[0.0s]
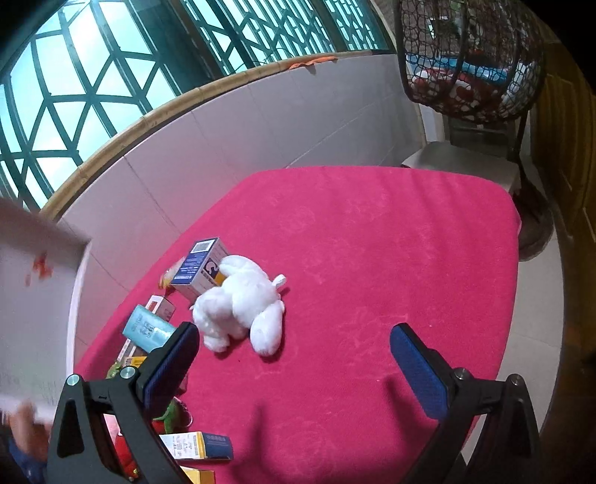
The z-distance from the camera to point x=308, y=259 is 0.274 m.
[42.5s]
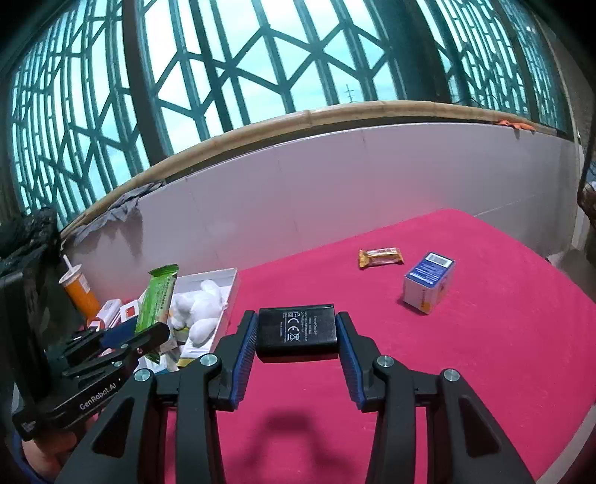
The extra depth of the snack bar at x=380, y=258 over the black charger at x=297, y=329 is 0.299 m.
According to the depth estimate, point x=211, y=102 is 0.545 m from the camera.
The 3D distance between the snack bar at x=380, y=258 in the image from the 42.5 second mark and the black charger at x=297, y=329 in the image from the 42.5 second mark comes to 0.342 m.
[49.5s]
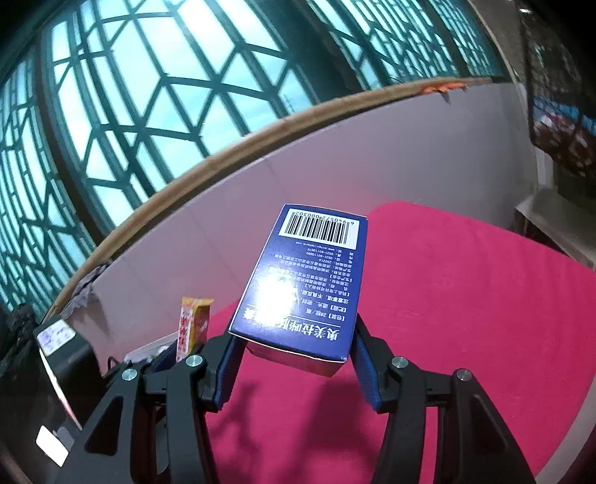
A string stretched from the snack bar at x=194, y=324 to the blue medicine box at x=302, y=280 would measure 0.140 m.
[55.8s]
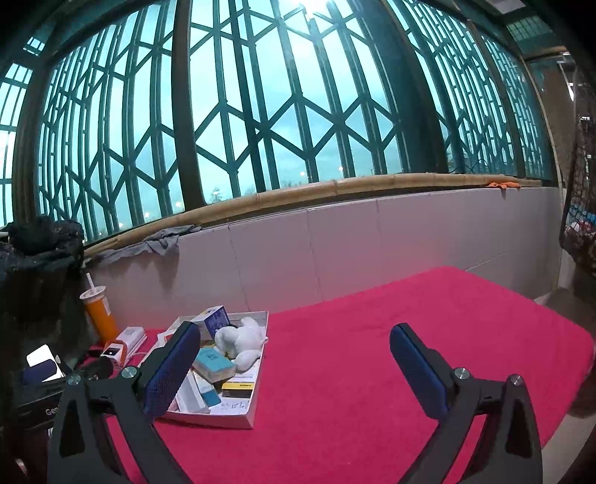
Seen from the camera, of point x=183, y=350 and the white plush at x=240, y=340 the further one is the white plush at x=240, y=340.
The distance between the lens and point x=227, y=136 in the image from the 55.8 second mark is 0.698 m.
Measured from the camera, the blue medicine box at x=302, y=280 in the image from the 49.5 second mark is 0.101 m away.
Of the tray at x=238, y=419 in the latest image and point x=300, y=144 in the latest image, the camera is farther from point x=300, y=144 in the latest image.
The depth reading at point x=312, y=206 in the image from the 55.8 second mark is 0.589 m.
